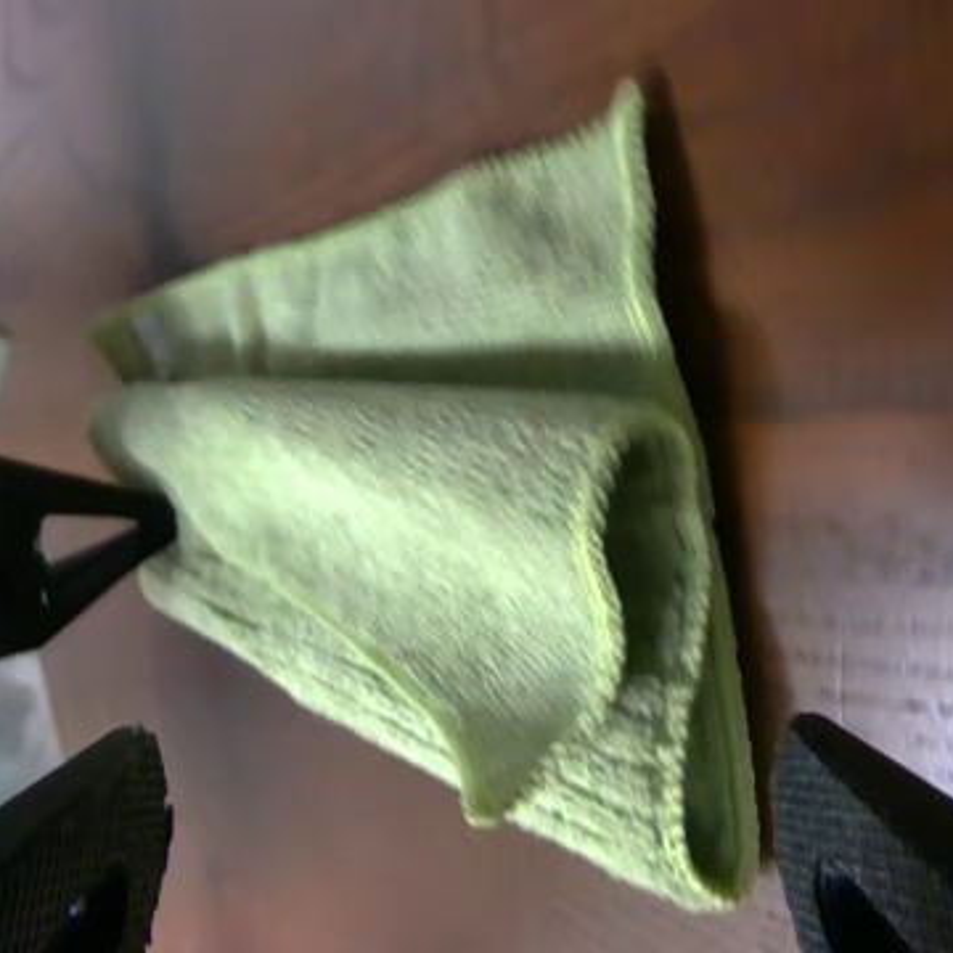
the cloth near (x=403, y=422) fingertip range = 8 cm
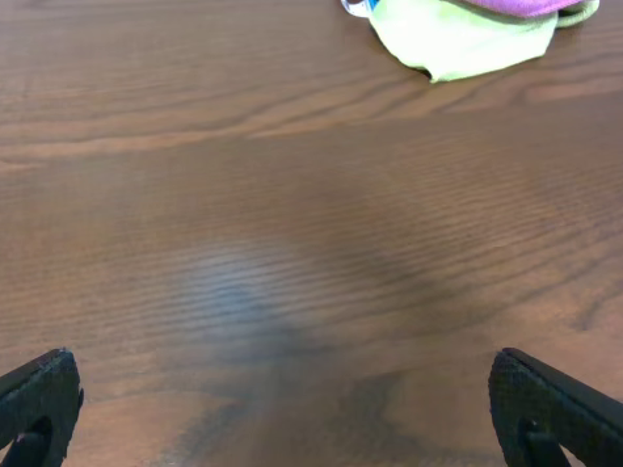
the cloth near (x=449, y=38) fingertip range = 37 cm
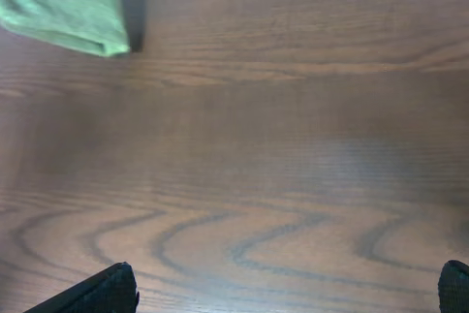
the cloth near (x=78, y=24) fingertip range = 45 cm
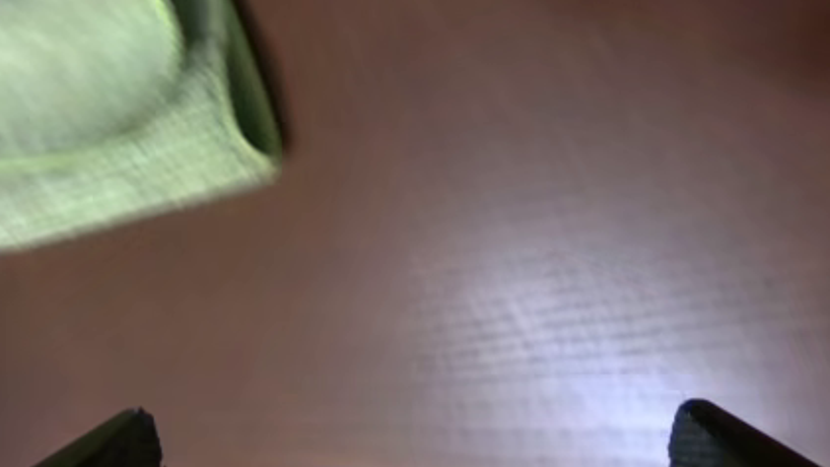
the cloth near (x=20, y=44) fingertip range = 19 cm
